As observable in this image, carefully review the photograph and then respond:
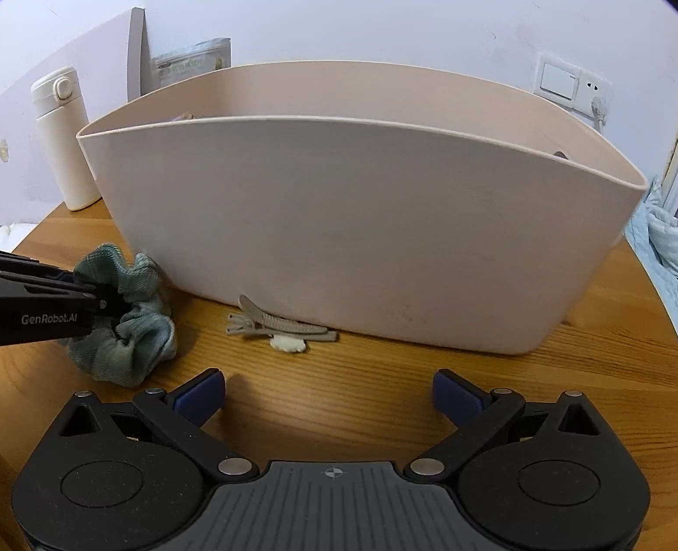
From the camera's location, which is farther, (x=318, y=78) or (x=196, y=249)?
(x=318, y=78)

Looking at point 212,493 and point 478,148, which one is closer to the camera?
point 212,493

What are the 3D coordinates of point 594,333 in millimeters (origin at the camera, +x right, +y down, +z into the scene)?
(183, 38, 177)

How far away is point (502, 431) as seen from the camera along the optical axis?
69 mm

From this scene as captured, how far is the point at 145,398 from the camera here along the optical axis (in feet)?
0.253

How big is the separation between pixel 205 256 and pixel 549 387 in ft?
0.657

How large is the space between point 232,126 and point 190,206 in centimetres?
4.8

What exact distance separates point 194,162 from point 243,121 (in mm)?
30

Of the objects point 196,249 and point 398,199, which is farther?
point 196,249

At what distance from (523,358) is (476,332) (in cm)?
5.2

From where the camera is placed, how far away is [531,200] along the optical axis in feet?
0.293

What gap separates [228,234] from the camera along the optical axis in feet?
0.441

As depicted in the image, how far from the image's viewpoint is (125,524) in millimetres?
32

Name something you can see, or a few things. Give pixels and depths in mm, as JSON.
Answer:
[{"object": "grey metal hair clip", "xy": [275, 328], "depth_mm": 169}]

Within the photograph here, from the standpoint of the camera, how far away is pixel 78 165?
0.899 feet

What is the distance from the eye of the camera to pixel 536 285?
115mm

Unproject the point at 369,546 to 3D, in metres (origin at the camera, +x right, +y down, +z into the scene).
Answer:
(0.005, 0.040, 0.036)

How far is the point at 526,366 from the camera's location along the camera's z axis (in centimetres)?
16.1
